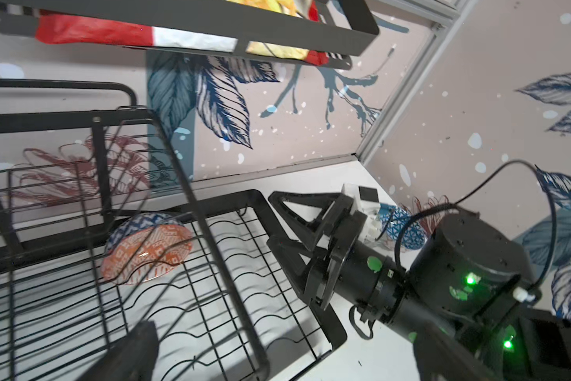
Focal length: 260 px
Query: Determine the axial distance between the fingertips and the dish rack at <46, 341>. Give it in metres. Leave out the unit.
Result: 0.140
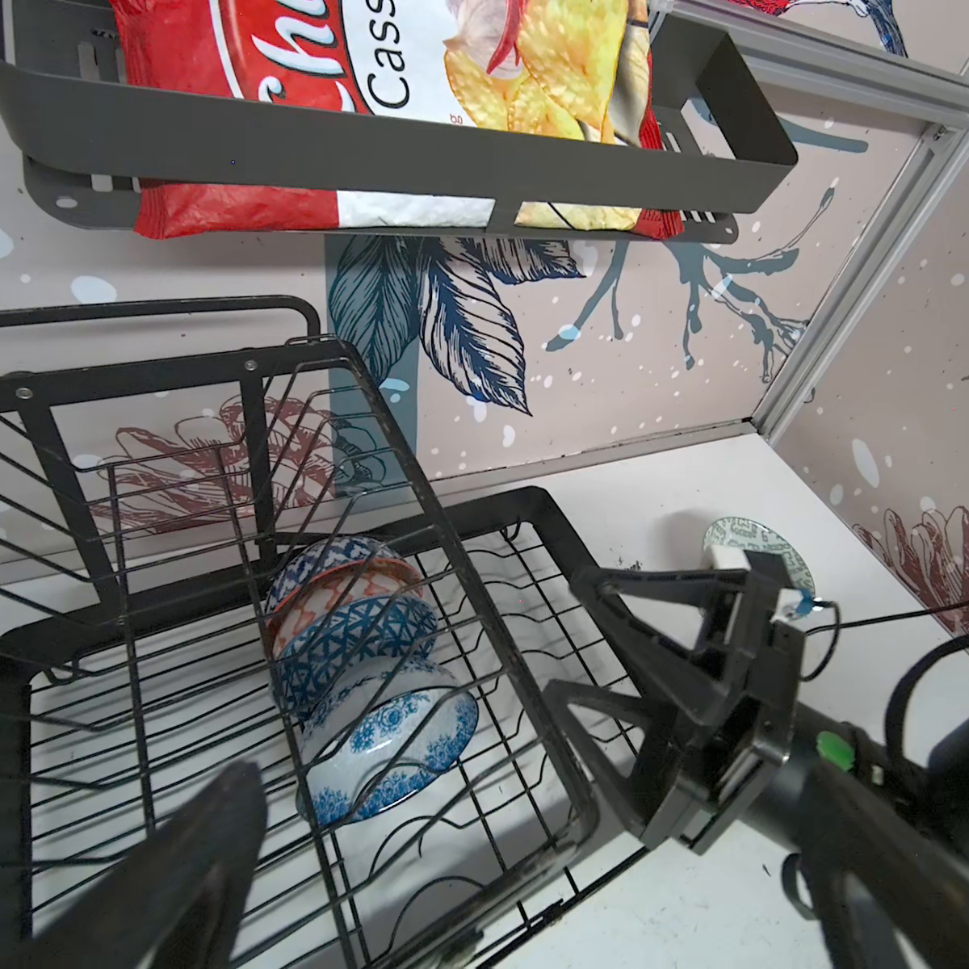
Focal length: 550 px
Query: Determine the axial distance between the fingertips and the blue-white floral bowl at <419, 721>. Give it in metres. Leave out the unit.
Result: 0.169
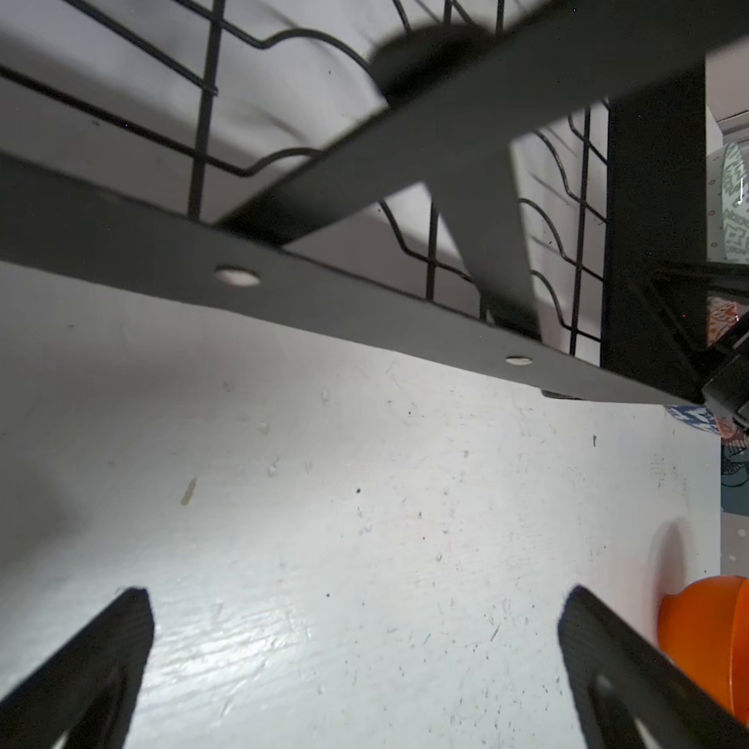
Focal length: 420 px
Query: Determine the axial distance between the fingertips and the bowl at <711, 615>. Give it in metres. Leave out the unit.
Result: 0.159
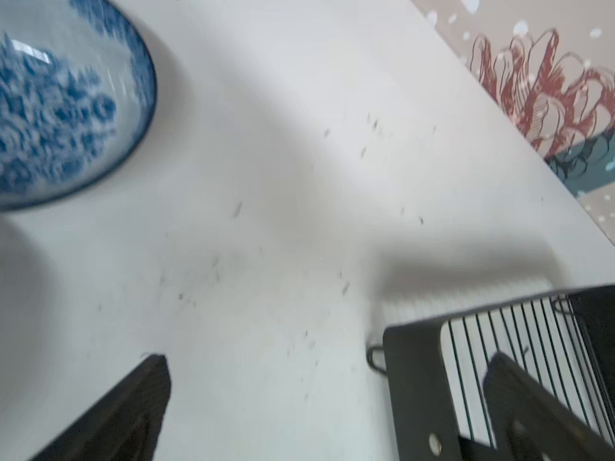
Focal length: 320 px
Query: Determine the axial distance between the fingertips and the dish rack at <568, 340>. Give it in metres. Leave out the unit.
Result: 0.189
